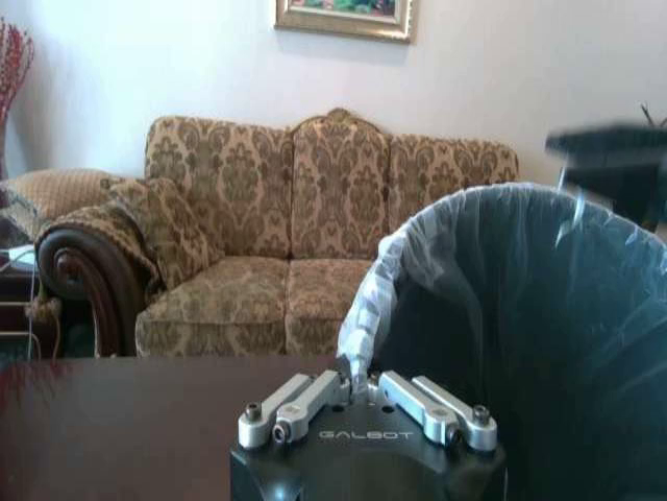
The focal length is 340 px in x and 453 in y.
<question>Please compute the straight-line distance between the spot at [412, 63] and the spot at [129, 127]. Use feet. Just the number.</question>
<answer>5.6</answer>
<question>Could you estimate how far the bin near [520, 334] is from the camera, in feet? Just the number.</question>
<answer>0.9</answer>
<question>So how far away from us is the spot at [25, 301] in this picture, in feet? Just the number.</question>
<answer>4.1</answer>
